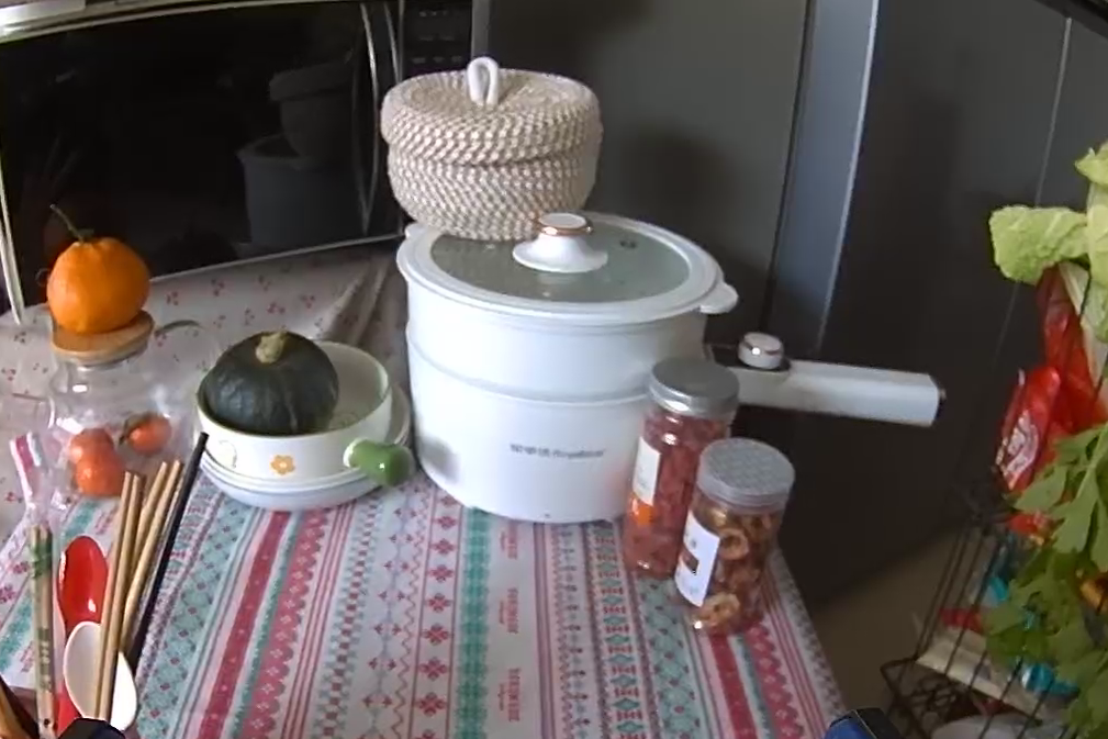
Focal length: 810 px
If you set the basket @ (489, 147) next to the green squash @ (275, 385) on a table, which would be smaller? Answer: the green squash
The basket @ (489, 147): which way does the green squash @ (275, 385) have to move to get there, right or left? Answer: right
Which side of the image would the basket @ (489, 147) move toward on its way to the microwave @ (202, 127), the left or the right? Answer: left
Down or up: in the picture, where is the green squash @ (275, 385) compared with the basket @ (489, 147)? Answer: down
